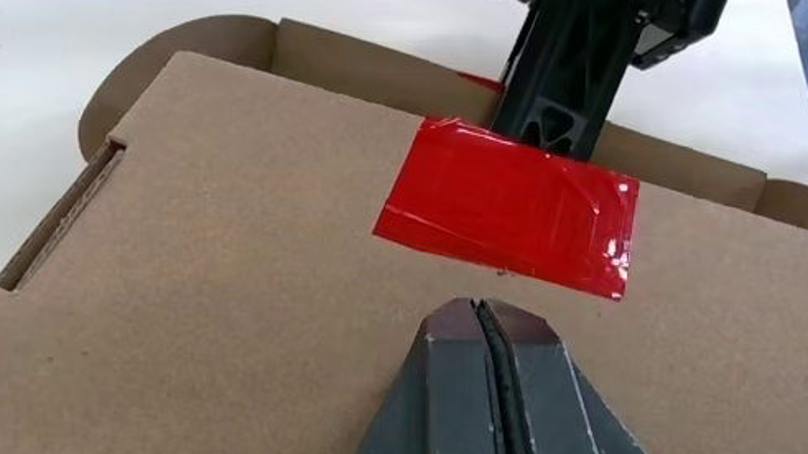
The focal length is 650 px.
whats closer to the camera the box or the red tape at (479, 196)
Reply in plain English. That would be the box.
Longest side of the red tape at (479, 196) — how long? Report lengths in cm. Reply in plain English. Approximately 4.4cm.
